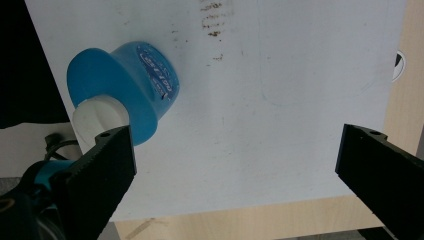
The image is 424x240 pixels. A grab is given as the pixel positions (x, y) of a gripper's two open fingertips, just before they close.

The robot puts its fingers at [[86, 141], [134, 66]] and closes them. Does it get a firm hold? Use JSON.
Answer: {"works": true}

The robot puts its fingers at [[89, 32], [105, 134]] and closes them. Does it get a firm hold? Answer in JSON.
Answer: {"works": true}

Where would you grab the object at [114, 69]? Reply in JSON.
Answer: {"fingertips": [[63, 72], [165, 126]]}

